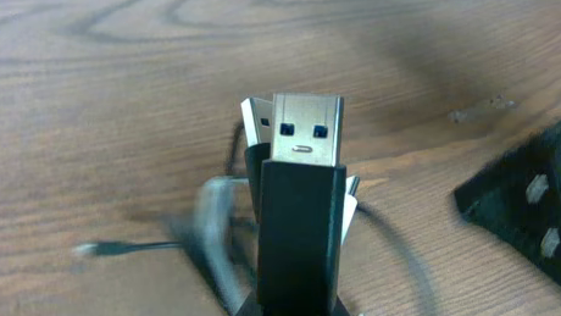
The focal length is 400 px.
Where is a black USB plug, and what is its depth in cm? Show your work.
Location: (304, 176)
Endpoints: (294, 314), (308, 95)
Size in pixels = sqrt((308 - 294)**2 + (314 - 95)**2) = 219 px
True size ~ 4.7 cm
Depth = focal length * true size / size in pixels = 400 * 4.7 / 219 = 8.6 cm
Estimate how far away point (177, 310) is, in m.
0.316
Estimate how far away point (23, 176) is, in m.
0.342
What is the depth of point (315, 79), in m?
0.421
